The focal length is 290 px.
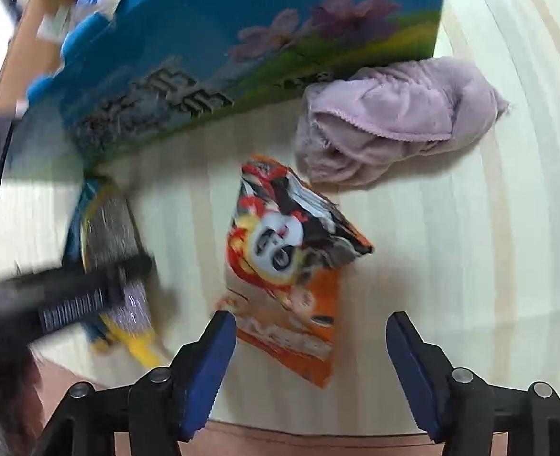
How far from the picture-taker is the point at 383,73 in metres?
0.12

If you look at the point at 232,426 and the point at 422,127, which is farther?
the point at 232,426

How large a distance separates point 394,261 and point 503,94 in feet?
0.37

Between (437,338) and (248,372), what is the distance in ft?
0.38

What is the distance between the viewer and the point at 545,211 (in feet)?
0.35

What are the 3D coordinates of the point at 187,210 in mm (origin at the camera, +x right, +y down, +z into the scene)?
(-62, -12, 188)

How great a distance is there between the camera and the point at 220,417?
0.18 metres

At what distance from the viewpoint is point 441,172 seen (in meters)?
0.13

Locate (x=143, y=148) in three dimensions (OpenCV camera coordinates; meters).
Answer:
(-0.106, -0.061, 0.202)

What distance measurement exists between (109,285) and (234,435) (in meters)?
0.14

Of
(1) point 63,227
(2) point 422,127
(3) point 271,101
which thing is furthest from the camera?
(1) point 63,227

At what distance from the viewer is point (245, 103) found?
0.16 m

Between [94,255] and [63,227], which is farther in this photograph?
[63,227]

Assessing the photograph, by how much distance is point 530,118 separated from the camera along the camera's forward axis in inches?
4.22

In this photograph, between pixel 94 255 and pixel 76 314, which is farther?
pixel 94 255

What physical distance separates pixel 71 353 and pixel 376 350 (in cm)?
33.6

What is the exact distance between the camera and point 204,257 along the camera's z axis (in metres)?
0.18

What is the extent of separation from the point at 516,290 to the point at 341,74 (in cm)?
14.6

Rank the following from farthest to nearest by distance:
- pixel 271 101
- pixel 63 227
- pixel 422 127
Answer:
1. pixel 63 227
2. pixel 271 101
3. pixel 422 127

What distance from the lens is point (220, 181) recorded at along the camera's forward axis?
179mm

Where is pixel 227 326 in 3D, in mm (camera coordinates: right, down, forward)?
(-20, 36, 102)

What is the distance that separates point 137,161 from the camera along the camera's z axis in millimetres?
204

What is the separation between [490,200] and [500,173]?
0.02 metres
